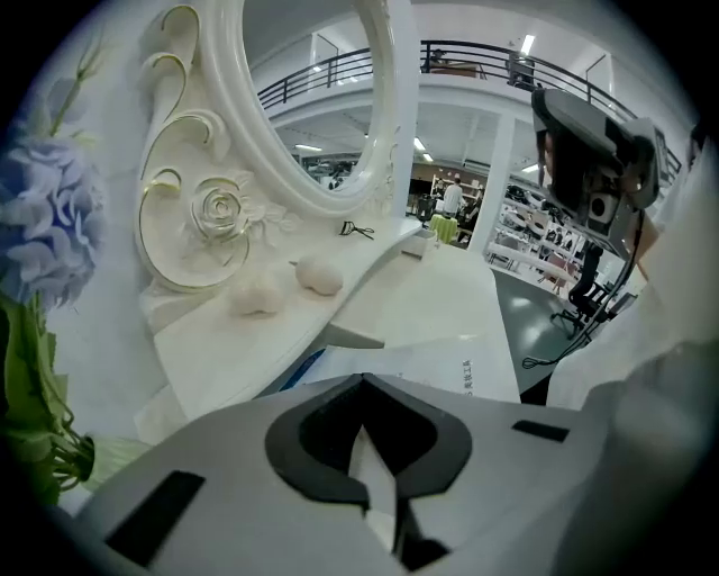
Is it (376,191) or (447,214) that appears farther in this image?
(447,214)

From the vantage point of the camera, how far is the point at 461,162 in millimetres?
3899

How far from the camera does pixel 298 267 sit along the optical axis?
0.601 ft

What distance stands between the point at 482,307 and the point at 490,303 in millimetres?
43

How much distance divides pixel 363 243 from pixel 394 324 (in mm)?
176

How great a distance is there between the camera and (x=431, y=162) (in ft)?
14.176

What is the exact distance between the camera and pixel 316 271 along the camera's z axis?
6.98 inches

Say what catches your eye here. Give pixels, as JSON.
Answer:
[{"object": "white printed sheet", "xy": [449, 365]}]

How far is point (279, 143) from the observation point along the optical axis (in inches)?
6.39

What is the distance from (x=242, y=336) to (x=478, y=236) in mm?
3027

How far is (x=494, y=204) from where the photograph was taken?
6.436ft

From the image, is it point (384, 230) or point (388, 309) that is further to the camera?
point (384, 230)

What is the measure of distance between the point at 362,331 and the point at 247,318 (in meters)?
0.123

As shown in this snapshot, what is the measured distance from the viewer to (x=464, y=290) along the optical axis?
1.284 feet

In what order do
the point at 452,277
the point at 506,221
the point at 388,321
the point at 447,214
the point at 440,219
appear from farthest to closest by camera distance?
1. the point at 447,214
2. the point at 440,219
3. the point at 506,221
4. the point at 452,277
5. the point at 388,321

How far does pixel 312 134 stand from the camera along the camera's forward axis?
9.058 ft

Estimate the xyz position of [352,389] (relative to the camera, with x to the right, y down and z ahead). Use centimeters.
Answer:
(-0.4, 5.7, 8.8)

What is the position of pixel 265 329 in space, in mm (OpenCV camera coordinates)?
(-88, 37, 145)
